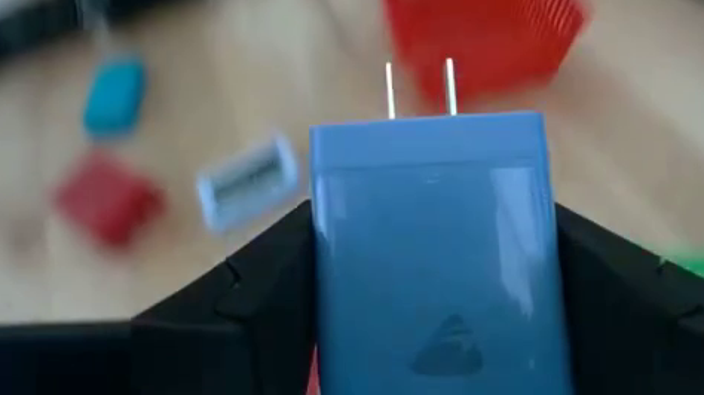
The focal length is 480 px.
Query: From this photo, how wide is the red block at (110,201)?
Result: about 42 millimeters
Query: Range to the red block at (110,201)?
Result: about 293 millimeters
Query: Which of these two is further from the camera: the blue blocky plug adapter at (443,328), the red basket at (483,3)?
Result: the red basket
